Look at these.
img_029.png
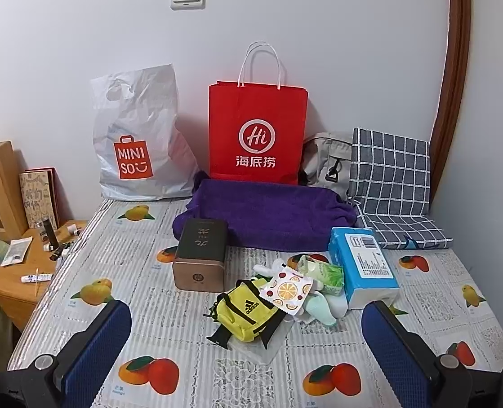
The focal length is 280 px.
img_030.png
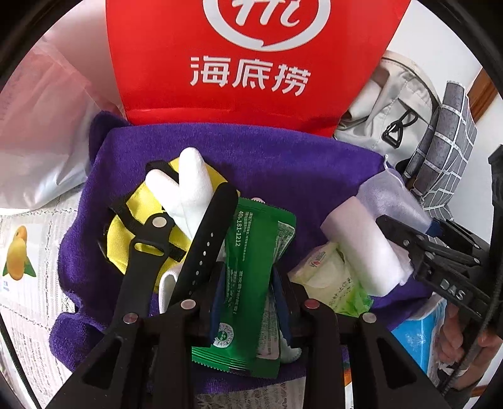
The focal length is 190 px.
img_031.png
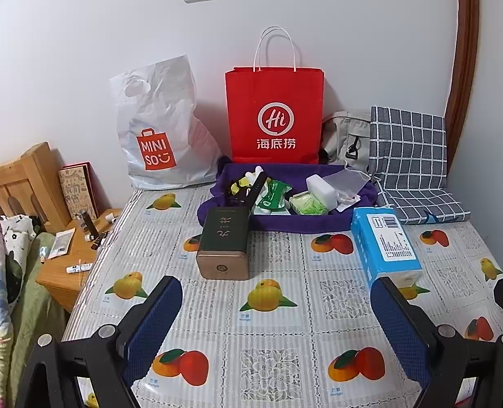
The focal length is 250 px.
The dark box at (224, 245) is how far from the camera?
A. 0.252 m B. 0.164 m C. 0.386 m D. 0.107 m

C

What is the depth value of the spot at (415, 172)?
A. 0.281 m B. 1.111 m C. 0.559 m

C

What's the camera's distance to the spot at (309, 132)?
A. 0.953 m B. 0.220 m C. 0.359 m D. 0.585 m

D

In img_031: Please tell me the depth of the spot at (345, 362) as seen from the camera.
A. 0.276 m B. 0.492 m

A

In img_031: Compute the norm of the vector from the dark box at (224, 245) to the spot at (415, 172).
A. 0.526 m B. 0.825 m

A

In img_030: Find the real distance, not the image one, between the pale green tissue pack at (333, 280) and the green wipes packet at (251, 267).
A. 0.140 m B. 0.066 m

B

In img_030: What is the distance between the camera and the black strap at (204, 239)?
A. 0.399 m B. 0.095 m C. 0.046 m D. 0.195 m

B

